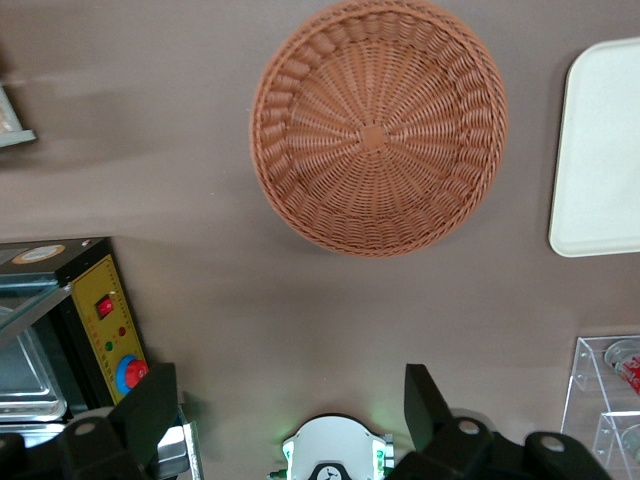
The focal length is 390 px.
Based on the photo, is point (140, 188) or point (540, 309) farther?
point (540, 309)

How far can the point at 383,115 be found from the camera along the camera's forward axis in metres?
0.475

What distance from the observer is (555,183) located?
0.503 metres

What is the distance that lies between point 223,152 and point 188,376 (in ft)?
1.317

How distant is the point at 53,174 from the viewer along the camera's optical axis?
1.785 feet

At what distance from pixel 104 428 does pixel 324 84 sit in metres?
0.440

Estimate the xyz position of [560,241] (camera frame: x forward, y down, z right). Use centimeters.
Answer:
(53.3, -0.5, 32.9)

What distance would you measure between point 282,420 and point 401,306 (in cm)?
31.8

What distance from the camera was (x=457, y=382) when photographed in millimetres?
647

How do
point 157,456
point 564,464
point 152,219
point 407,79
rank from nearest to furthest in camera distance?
1. point 564,464
2. point 407,79
3. point 152,219
4. point 157,456

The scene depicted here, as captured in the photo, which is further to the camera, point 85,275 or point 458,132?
point 85,275

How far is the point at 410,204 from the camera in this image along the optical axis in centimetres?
51.7

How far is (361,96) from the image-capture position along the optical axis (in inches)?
18.46

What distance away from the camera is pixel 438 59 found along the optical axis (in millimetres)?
439

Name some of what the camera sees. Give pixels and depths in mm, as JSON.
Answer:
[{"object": "tray", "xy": [600, 150], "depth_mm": 484}]

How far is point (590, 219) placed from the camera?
52.0 centimetres

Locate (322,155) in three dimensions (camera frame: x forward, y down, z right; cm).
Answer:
(49.9, -11.5, 0.0)

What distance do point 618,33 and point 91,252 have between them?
27.87 inches
